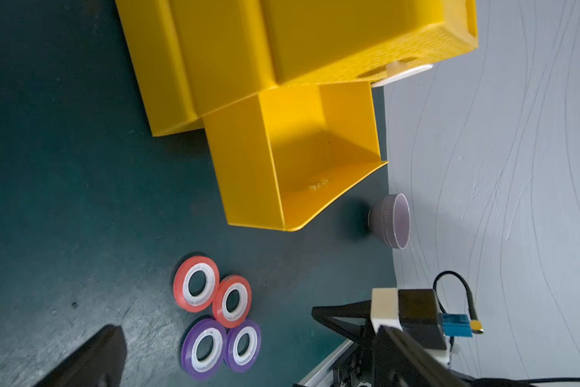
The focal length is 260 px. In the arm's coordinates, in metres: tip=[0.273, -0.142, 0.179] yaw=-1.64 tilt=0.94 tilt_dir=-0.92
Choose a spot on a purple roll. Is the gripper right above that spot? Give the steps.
Purple roll: pixel (237, 361)
Where the gripper would land: (104, 276)
Error right in the image ≈ 0.143 m
Error up in the image ≈ -0.109 m
Image right, in the arm's axes = (cos(yaw), sin(yaw)) = (cos(-1.64), sin(-1.64)) = (-0.069, -0.998)
Image up, in the arm's axes = (-sin(yaw), cos(yaw)) = (0.998, -0.069)
Move = error right * image right + error up * image up = 0.143 * (-0.069, -0.998) + (-0.109) * (0.998, -0.069) = (-0.119, -0.135) m
Goal = tip + move = (0.273, -0.142) + (-0.119, -0.135) = (0.154, -0.277) m
Distance to move = sqrt((-0.119)^2 + (-0.135)^2) = 0.180 m
Lined up (within 0.02 m)? 0.180 >= 0.02, so no
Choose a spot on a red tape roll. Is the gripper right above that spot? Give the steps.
Red tape roll: pixel (235, 283)
Where the gripper would land: (104, 276)
Error right in the image ≈ 0.134 m
Error up in the image ≈ -0.026 m
Image right, in the arm's axes = (cos(yaw), sin(yaw)) = (cos(-1.64), sin(-1.64)) = (-0.069, -0.998)
Image up, in the arm's axes = (-sin(yaw), cos(yaw)) = (0.998, -0.069)
Move = error right * image right + error up * image up = 0.134 * (-0.069, -0.998) + (-0.026) * (0.998, -0.069) = (-0.035, -0.132) m
Goal = tip + move = (0.273, -0.142) + (-0.035, -0.132) = (0.238, -0.274) m
Distance to move = sqrt((-0.035)^2 + (-0.132)^2) = 0.137 m
Lined up (within 0.02 m)? 0.137 >= 0.02, so no
